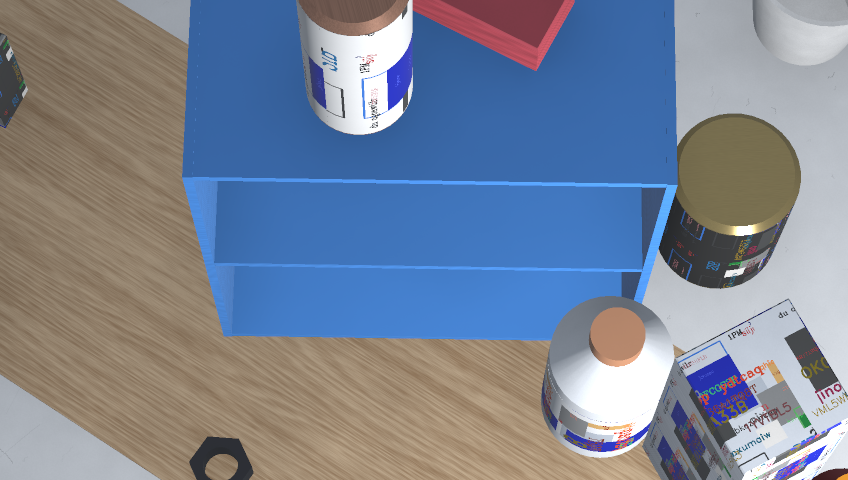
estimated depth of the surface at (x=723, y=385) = 4.2 feet
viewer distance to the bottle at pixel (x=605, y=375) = 4.5 feet
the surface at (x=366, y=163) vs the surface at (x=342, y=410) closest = The surface at (x=366, y=163)
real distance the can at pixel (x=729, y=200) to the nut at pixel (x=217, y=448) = 1.1 feet
